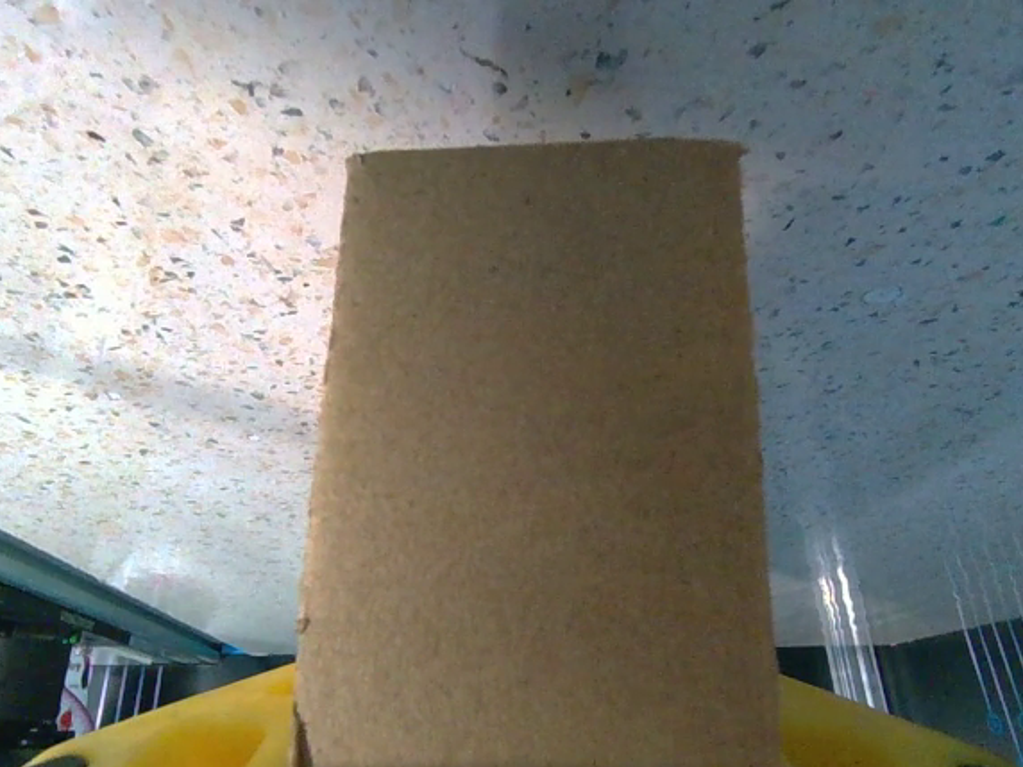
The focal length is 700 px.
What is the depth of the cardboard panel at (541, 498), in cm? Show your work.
Real size ≈ 4.1 cm
Edge pixels: (312, 498), (762, 498)
Apparent size = 762 − 312 = 450 px
Depth = focal length × real size / apparent size = 700 × 4.1 / 450 = 6.4 cm
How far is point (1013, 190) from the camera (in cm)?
12.4
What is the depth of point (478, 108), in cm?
10.5
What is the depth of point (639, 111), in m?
0.106
